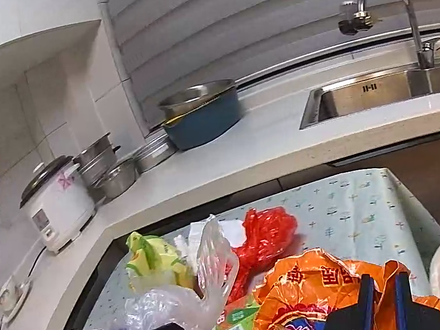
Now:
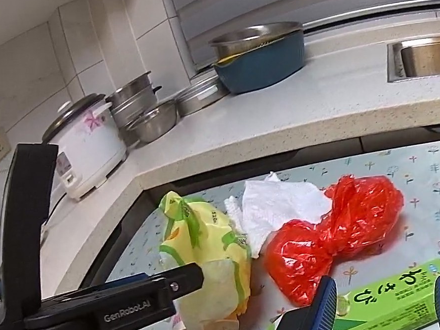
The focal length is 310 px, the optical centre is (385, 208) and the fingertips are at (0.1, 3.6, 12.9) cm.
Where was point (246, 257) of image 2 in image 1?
[186, 271]
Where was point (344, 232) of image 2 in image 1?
[253, 250]
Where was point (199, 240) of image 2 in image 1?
[154, 265]
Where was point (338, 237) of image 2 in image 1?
[249, 254]
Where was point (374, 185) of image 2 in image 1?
[270, 214]
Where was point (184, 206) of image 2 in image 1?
[143, 241]
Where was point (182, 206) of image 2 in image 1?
[141, 240]
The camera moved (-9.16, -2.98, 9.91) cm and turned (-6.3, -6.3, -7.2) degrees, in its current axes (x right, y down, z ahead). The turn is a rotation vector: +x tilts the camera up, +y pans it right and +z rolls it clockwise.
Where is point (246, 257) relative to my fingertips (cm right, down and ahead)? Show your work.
Match in image 1: (186, 271)
Lens distortion: too large to triangulate
Estimated depth ≈ 25.4 cm
Right of the camera ≈ -12.3 cm
Down from the camera ≈ 4.3 cm
Offset = (right, down, depth) − fingertips = (-12.3, 4.3, 25.4) − (0.1, 3.6, 12.9) = (-12.4, 0.7, 12.5) cm
Would the fingertips close on that exact spot? no
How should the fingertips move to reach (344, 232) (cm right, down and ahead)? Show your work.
Match in image 1: (253, 250)
Lens distortion: too large to triangulate
Estimated depth ≈ 28.8 cm
Right of the camera = (x − centre x) × depth / focal length = (344 − 385) × 28.8 / 310 = -3.8 cm
Down from the camera = (y − centre y) × depth / focal length = (232 − 208) × 28.8 / 310 = 2.2 cm
Offset = (right, down, depth) − fingertips = (-3.8, 2.2, 28.8) − (0.1, 3.6, 12.9) = (-3.9, -1.4, 15.9) cm
Would the fingertips close on that exact spot? no
